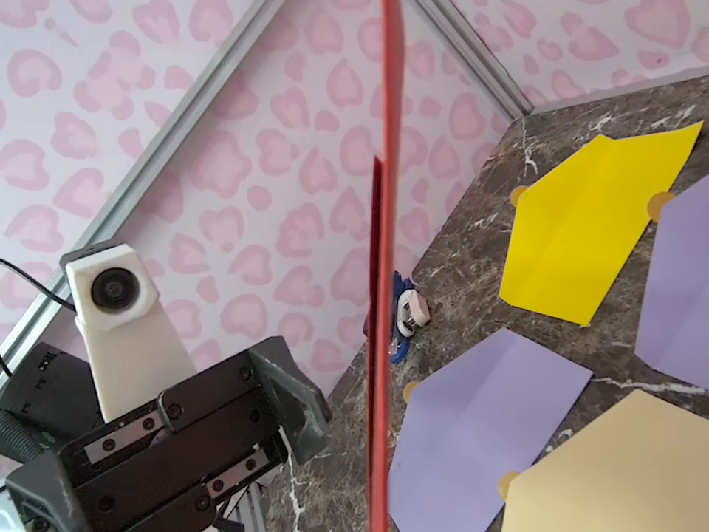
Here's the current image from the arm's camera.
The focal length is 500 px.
Prompt: Is the surface at (x=141, y=374) nearer the camera than the surface at (x=196, y=162), or is it the reverse?
Response: The surface at (x=141, y=374).

Prompt: What distance is the surface at (x=10, y=4) from the camera at? Use millimeters.
Response: About 635 millimetres.

Prompt: Give an estimate of the distance between the surface at (x=133, y=196) and the surface at (x=196, y=162). Use millimeters.
Response: About 101 millimetres.

Prompt: How much is the distance from the surface at (x=10, y=4) to the surface at (x=17, y=250)? Use millimeters.
Response: About 281 millimetres.

Prompt: What distance is the surface at (x=269, y=210) from the camera at? Use millimeters.
Response: About 764 millimetres.

Prompt: What's the distance between the surface at (x=141, y=374) and the surface at (x=269, y=210)? Use millimeters.
Response: About 534 millimetres.

Prompt: So how far away from us is the surface at (x=133, y=196) in this picture? Use millimeters.
Response: About 670 millimetres.

